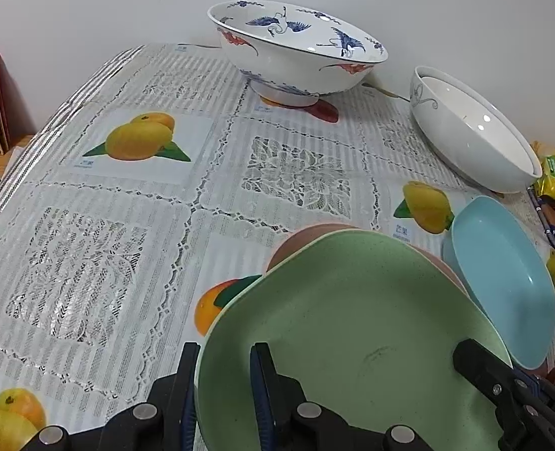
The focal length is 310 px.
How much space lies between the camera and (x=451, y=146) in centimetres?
27.6

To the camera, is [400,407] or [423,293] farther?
[423,293]

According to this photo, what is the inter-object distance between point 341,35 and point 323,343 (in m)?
0.341

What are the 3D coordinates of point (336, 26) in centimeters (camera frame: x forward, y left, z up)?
(31.6, -8.0, 24.2)

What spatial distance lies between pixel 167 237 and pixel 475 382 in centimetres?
19.3

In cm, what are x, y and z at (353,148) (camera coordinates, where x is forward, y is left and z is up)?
(27.8, -7.1, 7.3)

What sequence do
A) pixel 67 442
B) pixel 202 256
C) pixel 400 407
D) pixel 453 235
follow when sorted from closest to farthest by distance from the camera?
pixel 67 442 → pixel 400 407 → pixel 202 256 → pixel 453 235

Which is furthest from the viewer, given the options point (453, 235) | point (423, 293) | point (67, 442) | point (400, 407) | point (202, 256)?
point (453, 235)

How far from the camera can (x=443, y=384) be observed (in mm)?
134

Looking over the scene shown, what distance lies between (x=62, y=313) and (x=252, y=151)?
180 millimetres

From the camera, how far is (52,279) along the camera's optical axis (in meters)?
0.146

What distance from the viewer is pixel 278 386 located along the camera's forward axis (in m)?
0.086

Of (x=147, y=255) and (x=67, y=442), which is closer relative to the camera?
(x=67, y=442)

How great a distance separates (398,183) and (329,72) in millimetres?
109

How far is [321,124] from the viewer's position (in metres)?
0.291

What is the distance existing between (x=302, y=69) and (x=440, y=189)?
6.55 inches

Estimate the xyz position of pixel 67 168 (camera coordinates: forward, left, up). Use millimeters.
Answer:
(196, 157, 50)

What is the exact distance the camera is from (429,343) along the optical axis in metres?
0.146

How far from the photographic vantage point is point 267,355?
10.4 cm

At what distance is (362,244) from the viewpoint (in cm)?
15.7

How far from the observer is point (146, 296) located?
0.155 meters

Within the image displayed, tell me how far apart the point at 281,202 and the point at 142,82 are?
0.698 ft
